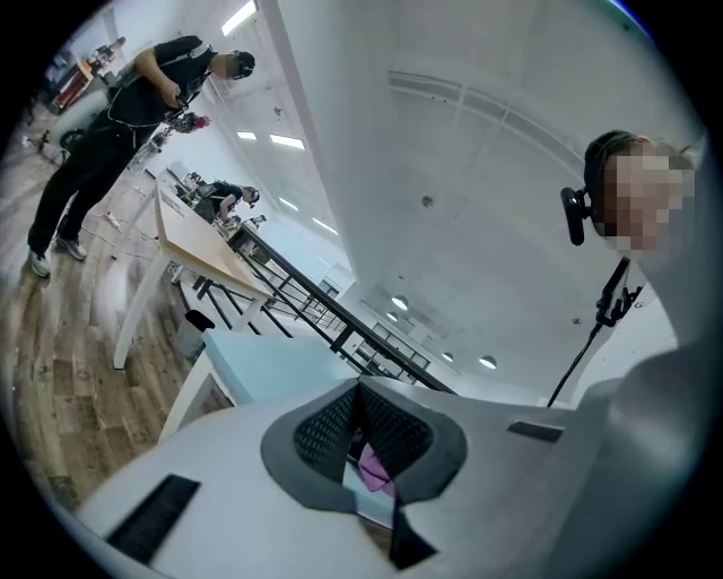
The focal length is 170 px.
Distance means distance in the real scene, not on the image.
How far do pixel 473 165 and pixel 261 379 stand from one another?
310.9cm

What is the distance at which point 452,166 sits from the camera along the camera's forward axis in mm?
2089

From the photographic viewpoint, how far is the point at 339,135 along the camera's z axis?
64.59 inches

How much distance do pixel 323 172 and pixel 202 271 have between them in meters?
2.045

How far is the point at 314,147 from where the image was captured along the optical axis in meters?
1.630

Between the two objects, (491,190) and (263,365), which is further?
(491,190)

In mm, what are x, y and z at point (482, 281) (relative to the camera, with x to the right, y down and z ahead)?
(2726, -188, 3342)

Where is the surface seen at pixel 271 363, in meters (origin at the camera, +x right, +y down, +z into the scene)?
(-0.245, 0.204, 0.414)

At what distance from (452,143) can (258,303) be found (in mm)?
3051

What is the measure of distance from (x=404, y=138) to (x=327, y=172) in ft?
4.744

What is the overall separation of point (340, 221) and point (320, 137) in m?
1.619

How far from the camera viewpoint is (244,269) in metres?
1.136

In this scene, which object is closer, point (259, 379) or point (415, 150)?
point (259, 379)

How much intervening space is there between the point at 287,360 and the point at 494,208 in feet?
10.542

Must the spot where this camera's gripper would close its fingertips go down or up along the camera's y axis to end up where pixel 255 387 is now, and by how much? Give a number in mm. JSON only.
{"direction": "down", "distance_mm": 145}

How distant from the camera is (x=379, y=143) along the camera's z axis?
2104 millimetres

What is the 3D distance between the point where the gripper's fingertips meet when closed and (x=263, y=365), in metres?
0.392

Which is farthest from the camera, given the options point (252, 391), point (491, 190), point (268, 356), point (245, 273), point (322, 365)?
point (491, 190)

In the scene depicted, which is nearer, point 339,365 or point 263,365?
point 263,365

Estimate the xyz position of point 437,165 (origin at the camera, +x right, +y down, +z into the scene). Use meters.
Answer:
(1.215, -1.970, 2.222)

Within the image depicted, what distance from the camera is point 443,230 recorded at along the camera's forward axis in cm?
315.1

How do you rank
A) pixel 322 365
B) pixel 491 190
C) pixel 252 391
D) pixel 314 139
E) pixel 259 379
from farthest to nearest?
pixel 491 190
pixel 314 139
pixel 322 365
pixel 259 379
pixel 252 391

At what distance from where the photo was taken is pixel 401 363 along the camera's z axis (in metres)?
1.068

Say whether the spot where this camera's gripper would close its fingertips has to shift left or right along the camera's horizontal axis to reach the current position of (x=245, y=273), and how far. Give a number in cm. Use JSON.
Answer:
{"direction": "left", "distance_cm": 84.6}

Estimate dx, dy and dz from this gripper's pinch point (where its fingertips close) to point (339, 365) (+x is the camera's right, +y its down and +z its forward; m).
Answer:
(-0.129, 0.371, 0.782)

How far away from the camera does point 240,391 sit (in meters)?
0.259

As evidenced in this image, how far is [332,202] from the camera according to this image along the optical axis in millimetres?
2580
